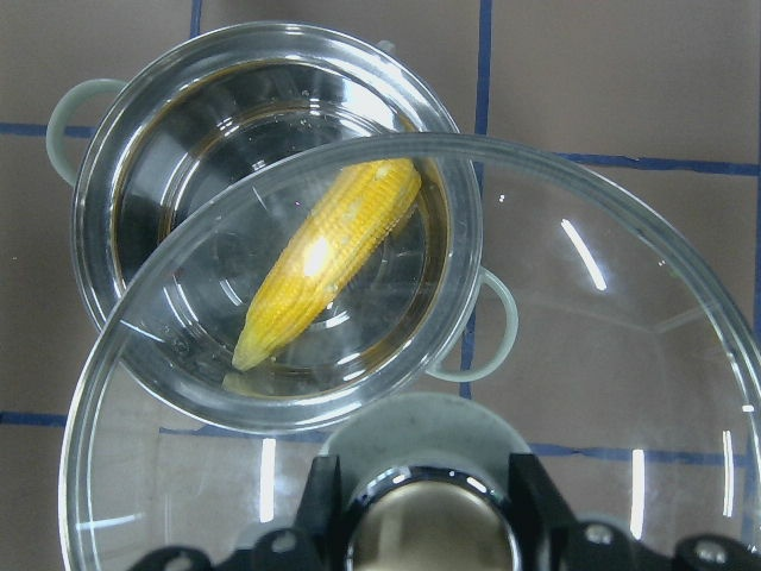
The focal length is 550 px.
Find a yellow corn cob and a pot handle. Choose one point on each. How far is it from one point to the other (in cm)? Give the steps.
Yellow corn cob: pixel (371, 195), depth ≈ 36.0 cm
Pot handle: pixel (90, 88), depth ≈ 33.5 cm
Offset in the image plane ≈ 18.1 cm
Depth offset = 36.0 - 33.5 = 2.5 cm
Total distance = √(offset in the image plane² + depth offset²) = √(18.1² + 2.5²) = 18.3 cm
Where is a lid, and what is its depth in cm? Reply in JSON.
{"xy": [627, 380], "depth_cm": 45.0}
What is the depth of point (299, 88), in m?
0.367
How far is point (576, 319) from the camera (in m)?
0.451
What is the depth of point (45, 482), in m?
0.451
